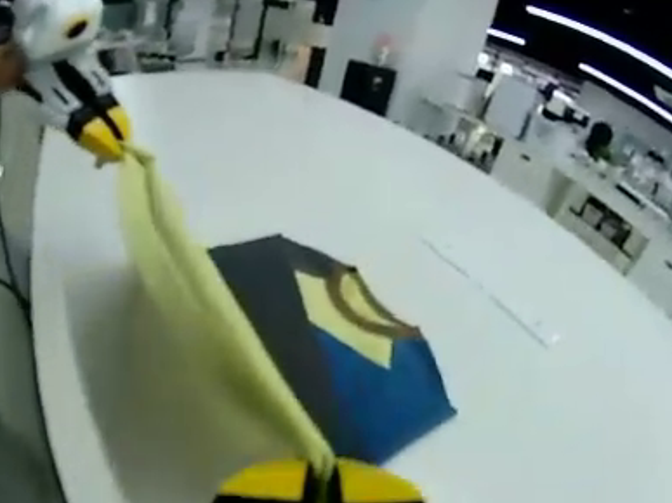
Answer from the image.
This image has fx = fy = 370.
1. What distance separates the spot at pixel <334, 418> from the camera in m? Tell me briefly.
Maybe 0.29m.
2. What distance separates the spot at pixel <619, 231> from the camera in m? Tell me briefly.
Maybe 3.64m.
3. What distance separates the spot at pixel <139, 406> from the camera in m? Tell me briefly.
Maybe 0.25m.
